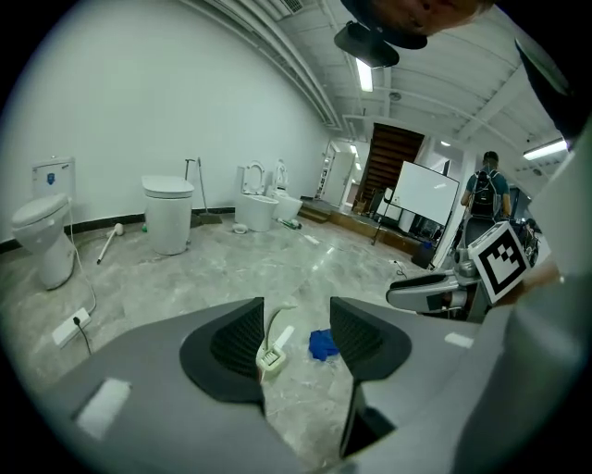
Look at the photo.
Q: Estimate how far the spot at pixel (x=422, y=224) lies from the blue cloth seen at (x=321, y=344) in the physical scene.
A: 5.39m.
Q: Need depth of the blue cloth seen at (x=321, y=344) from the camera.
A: 0.53m.
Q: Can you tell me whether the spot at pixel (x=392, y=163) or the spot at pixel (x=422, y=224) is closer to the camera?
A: The spot at pixel (x=392, y=163).
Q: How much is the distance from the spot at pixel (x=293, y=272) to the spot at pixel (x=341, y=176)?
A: 4.49m.
